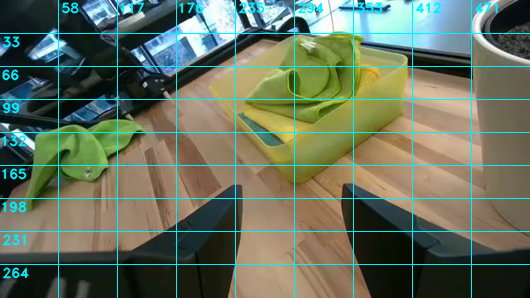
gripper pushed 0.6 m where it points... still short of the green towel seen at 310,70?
no
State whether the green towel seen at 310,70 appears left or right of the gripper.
right
